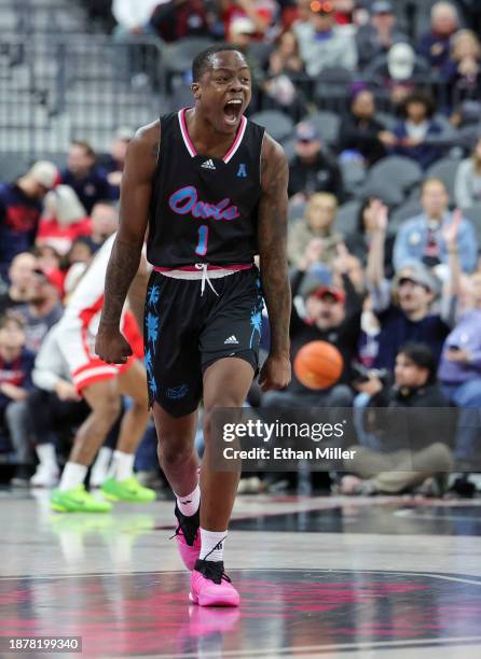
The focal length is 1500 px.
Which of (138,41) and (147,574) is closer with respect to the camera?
(147,574)

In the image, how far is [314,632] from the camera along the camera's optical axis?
4.98m

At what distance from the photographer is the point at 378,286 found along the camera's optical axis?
1321 centimetres

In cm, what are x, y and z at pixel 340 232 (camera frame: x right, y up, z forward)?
(98, 96, 1471)

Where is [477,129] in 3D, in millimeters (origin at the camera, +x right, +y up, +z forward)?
(2553, 2157, 16141)

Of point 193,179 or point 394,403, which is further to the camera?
point 394,403

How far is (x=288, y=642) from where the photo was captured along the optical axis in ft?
15.7

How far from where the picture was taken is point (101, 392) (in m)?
10.5

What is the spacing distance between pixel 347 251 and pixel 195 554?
815cm

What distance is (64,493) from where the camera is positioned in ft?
34.8

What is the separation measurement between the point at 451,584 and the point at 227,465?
126cm

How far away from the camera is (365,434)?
26.7ft

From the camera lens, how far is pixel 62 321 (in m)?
10.8

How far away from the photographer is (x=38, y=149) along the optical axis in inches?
708

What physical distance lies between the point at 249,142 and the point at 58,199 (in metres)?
9.33

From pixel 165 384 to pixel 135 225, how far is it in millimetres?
649

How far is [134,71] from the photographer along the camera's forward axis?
1814 cm

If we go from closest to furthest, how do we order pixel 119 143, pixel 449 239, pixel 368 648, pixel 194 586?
pixel 368 648
pixel 194 586
pixel 449 239
pixel 119 143

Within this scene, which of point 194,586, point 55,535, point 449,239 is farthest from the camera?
point 449,239

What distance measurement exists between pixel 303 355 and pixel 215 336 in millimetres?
6087

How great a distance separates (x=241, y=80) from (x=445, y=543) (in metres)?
3.40

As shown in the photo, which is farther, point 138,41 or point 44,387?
point 138,41

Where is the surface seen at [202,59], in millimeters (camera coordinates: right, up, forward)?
(-151, 1062, 5887)
